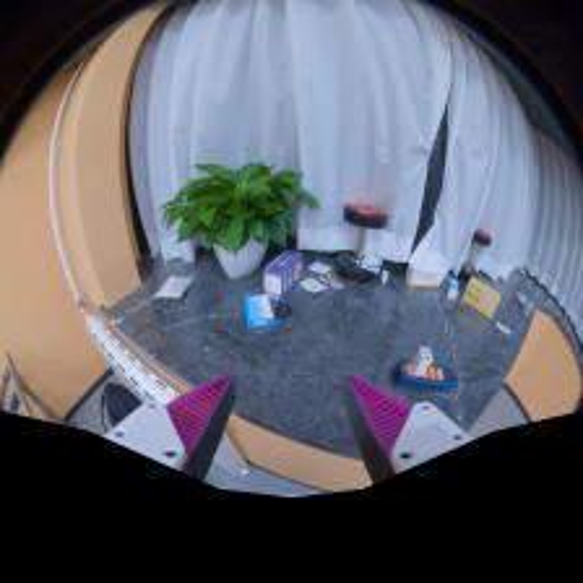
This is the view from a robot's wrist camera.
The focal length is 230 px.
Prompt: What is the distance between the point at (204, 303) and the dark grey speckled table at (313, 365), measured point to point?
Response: Around 15.6 in

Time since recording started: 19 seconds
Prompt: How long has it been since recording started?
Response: 19 seconds

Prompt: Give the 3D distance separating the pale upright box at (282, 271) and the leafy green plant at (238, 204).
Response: Around 9.5 in

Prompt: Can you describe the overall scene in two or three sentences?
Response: A dark grey, stone-like surface holds a potted plant, several small boxes and various other small items. Pale curtains hang behind it, with orange-tan panels at the sides. Two gripper fingers reach in from the bottom of the view.

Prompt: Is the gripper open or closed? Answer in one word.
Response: Open

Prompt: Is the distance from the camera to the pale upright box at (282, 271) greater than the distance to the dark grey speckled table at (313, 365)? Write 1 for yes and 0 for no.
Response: 1

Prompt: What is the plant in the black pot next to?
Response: The plant's pot is white, not black.

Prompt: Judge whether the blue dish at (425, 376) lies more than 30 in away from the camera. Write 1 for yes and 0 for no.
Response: 0

